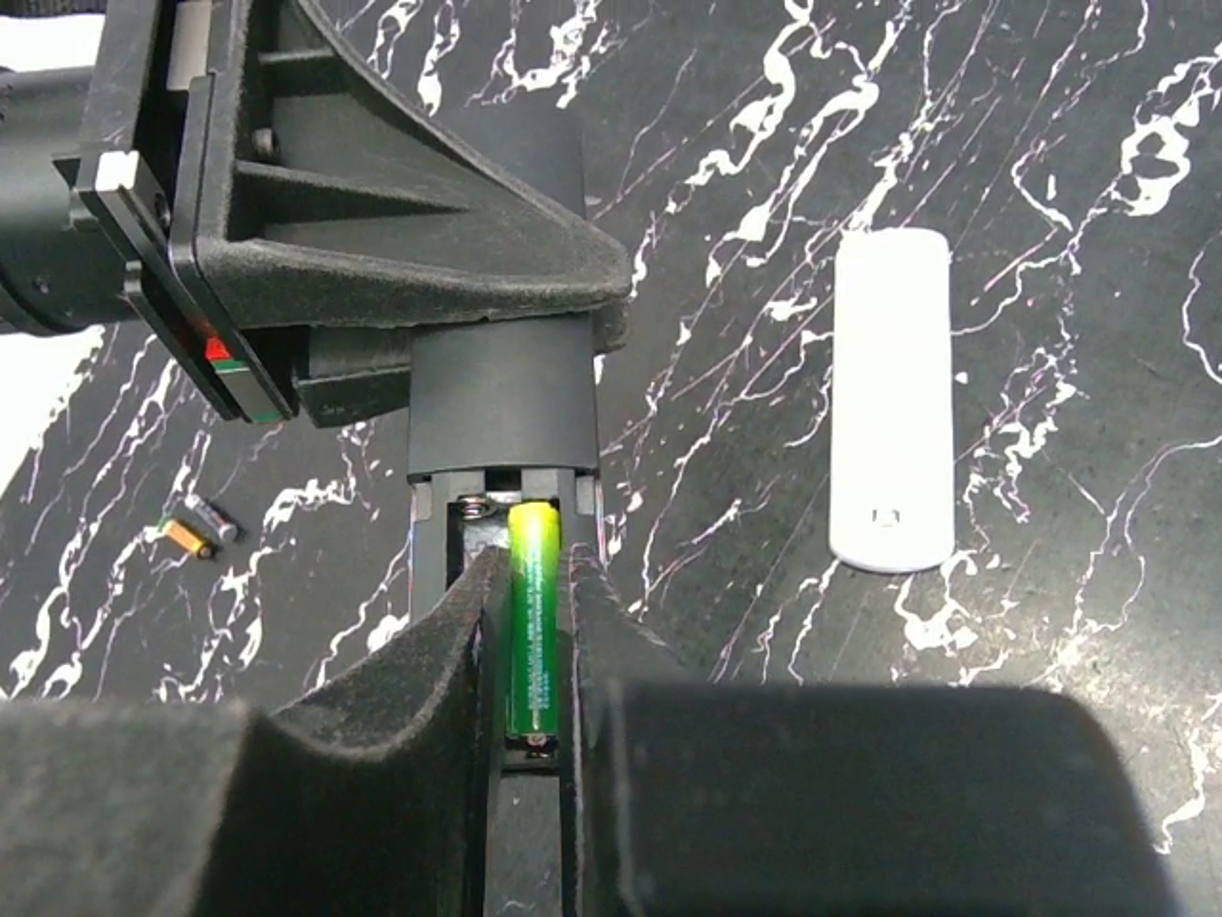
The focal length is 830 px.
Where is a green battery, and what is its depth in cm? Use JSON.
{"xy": [531, 516], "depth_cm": 15.1}
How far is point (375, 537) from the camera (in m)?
0.437
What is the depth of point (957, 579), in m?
0.315
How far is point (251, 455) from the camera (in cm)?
49.3
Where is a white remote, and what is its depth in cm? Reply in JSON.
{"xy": [892, 491], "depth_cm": 31.2}
